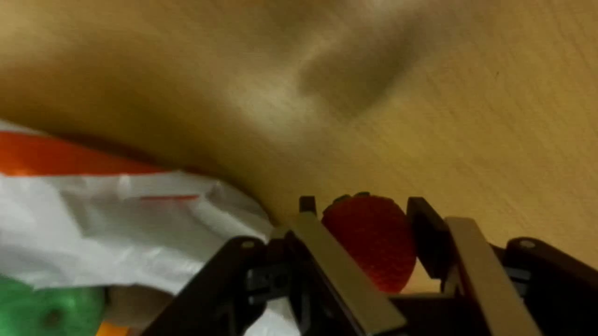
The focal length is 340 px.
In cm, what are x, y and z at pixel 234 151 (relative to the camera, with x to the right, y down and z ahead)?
(-4.6, -1.2, 24.0)

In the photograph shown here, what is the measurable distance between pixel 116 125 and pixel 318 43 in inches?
5.63

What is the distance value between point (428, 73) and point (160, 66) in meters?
0.158

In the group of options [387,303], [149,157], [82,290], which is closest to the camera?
[387,303]

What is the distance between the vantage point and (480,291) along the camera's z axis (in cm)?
8.7

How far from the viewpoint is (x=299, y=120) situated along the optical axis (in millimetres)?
224

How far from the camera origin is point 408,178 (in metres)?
0.253

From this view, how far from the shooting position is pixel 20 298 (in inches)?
7.29

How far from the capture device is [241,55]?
198 millimetres

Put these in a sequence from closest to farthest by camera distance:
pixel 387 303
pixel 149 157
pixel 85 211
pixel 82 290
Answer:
pixel 387 303 < pixel 85 211 < pixel 82 290 < pixel 149 157

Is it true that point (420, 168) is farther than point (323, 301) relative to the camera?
Yes

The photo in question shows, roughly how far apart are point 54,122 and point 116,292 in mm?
121

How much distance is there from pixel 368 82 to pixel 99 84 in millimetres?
164

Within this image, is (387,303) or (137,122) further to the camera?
(137,122)

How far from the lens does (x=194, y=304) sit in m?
0.084

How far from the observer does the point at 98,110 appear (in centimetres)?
22.1

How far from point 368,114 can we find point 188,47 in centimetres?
11.6

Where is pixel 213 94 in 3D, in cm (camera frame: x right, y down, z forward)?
(-5.4, -4.7, 21.4)

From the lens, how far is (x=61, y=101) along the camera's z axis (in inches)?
8.54

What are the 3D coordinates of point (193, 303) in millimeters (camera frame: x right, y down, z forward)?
(-26, 33, 85)

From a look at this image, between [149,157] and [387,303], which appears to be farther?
[149,157]

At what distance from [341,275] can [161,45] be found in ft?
0.556

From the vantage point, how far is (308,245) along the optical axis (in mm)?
114
